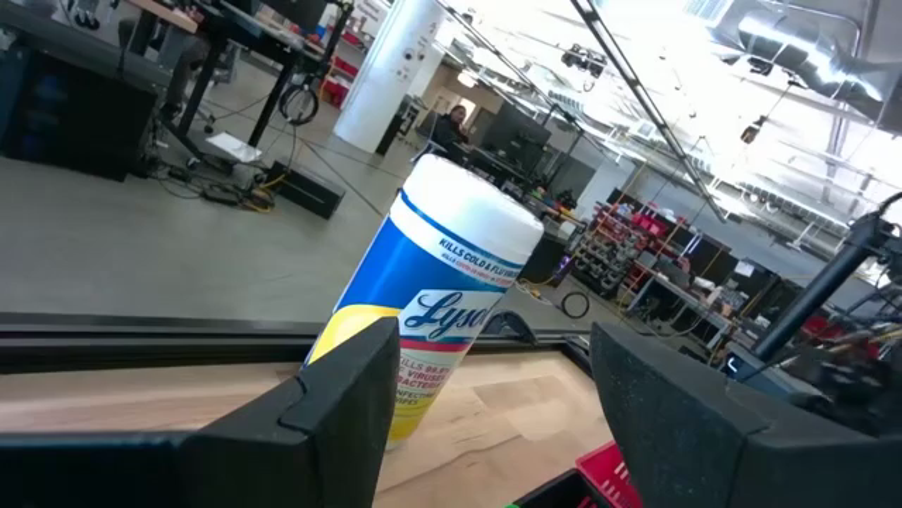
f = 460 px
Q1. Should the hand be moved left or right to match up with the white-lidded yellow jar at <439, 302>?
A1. left

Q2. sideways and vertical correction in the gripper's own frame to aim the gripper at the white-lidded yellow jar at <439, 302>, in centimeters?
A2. 2.1 cm left, 7.2 cm down

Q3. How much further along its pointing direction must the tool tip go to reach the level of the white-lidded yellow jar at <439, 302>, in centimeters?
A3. around 17.1 cm

